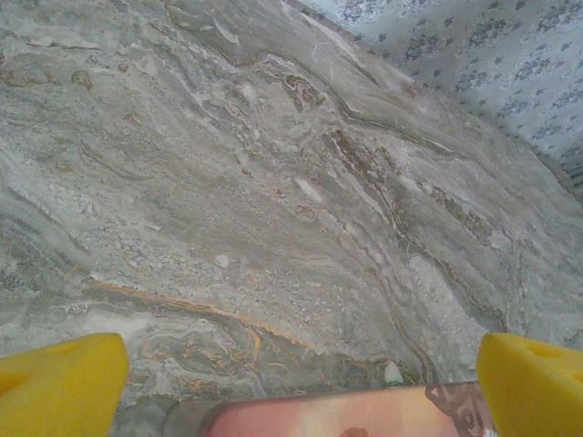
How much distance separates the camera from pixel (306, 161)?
35.0 cm
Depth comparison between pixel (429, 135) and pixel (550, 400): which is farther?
pixel (429, 135)
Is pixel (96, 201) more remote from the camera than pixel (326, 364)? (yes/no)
no
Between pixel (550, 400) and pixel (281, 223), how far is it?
24.9 cm
